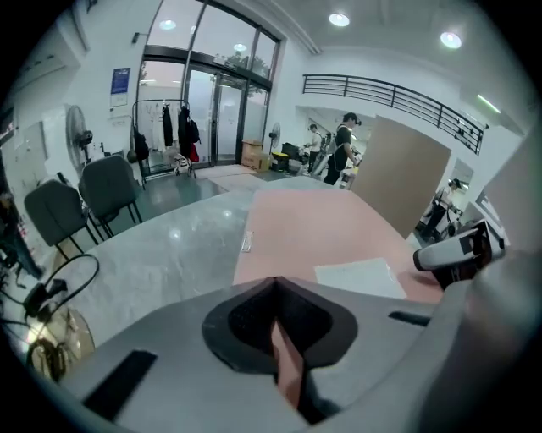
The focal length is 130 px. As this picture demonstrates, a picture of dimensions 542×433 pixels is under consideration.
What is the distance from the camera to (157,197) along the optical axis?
1557 millimetres

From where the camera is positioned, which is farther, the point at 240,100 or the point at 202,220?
the point at 240,100

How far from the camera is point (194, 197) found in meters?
1.767

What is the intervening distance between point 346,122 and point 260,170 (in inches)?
92.60

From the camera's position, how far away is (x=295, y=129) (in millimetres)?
4518

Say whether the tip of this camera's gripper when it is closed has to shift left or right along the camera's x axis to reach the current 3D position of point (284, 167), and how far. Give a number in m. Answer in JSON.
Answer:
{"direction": "right", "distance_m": 0.394}

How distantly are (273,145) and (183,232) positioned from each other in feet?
13.511

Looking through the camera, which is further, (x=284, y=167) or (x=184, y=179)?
(x=284, y=167)

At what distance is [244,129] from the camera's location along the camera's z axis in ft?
10.733

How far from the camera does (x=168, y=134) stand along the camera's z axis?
1.589m

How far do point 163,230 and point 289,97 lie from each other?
516.8cm

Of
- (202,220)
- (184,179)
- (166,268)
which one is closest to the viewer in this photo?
(166,268)

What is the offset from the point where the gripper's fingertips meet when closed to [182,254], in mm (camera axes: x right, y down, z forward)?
(-148, 10, 62)

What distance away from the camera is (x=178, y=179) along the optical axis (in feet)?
7.140

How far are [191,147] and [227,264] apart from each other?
2.804 meters

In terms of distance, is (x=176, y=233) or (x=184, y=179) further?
(x=184, y=179)

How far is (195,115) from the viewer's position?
6.997 feet

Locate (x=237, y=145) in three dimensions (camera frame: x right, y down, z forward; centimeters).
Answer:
(-99.6, -202.1, 336.8)

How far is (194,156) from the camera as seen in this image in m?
2.215

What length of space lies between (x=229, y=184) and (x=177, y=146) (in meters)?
1.222

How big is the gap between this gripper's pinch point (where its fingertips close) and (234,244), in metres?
0.126

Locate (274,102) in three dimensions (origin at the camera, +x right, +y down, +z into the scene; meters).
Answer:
(0.083, -3.445, 3.185)

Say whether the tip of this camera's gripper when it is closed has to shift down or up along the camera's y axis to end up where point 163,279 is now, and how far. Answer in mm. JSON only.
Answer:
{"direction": "down", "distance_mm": 35}

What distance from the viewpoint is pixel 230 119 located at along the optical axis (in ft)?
9.242

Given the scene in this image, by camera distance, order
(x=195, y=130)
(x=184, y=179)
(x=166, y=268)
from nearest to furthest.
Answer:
(x=166, y=268) < (x=195, y=130) < (x=184, y=179)

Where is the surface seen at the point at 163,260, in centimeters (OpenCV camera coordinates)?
(-16.6, 7.0, 15.4)

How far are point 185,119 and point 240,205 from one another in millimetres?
2612
